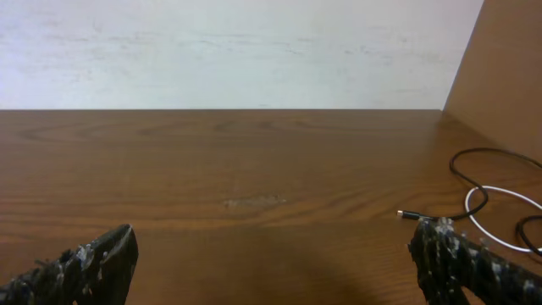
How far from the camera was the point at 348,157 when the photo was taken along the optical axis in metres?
0.473

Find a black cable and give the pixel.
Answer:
(413, 215)

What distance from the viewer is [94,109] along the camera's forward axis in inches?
22.47

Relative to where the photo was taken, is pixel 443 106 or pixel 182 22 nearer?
pixel 182 22

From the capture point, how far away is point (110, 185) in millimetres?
372

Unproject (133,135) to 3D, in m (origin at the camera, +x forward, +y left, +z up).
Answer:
(0.489, 0.241, 0.027)

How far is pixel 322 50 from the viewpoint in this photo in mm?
573

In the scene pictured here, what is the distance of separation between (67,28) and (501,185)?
781 millimetres

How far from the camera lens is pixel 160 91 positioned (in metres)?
0.573

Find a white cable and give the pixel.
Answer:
[501,190]

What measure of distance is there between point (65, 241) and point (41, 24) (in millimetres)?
417

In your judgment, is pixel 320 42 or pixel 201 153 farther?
pixel 320 42

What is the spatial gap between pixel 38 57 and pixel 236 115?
384mm

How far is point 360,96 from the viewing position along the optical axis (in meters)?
0.639

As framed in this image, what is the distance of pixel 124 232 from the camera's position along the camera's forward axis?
0.285 ft

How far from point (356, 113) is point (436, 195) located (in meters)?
0.287

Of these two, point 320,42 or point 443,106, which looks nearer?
point 320,42

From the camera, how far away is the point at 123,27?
503 millimetres

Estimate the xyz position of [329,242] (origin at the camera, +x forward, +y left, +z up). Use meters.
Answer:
(0.312, -0.069, -0.104)
